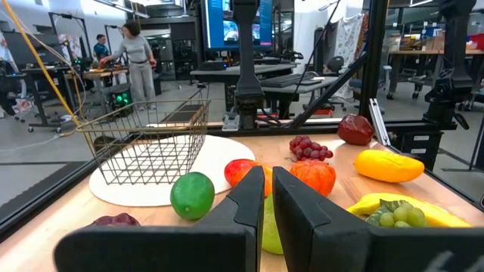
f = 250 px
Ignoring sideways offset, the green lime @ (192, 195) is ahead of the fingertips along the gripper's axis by 21 centimetres.
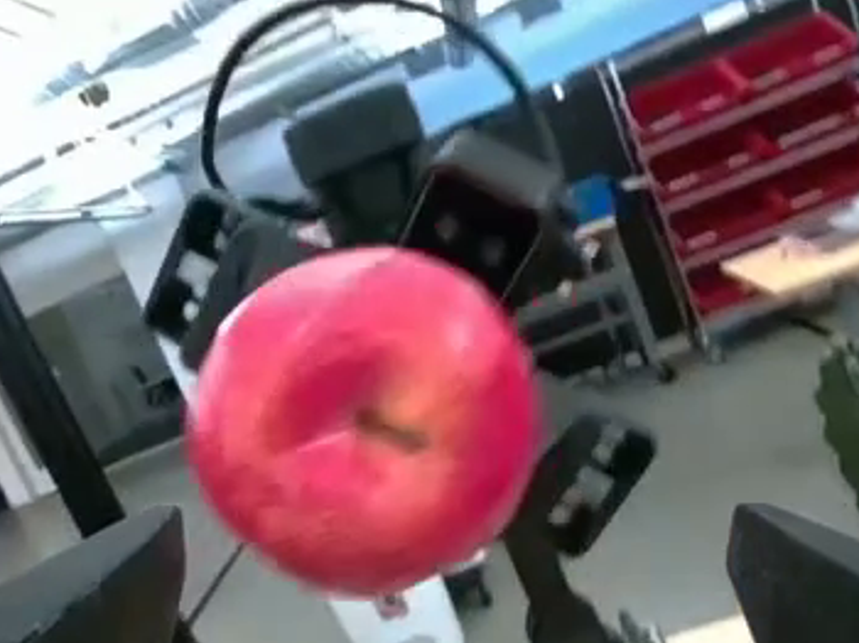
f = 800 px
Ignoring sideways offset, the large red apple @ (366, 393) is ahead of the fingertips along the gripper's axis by 5 centimetres.
